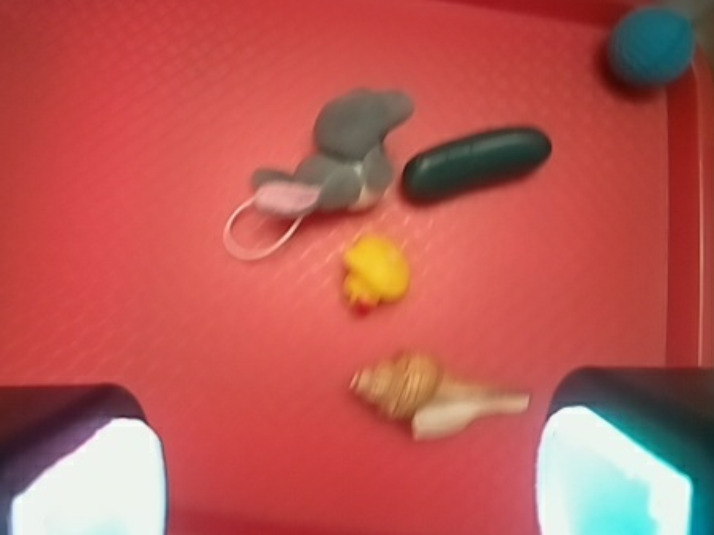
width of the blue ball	4 cm
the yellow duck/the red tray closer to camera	The yellow duck
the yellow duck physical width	3 cm
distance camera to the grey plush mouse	25 cm
